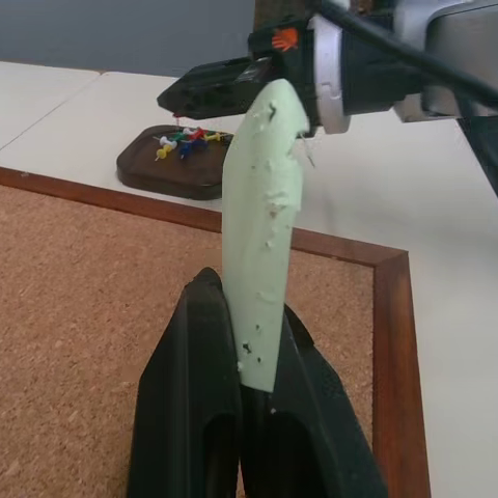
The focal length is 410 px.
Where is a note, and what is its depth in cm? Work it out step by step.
Location: (267, 238)
Edges: (244, 385), (271, 82)
Size in the image = √((271 - 244)² + (385 - 82)²) = 304 px
Physical size ≈ 5.1 cm
Depth = focal length · physical size / size in the image = 410 · 5.1 / 304 = 6.9 cm
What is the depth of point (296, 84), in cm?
20.9
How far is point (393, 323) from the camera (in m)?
0.192
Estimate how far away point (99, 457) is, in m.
0.143
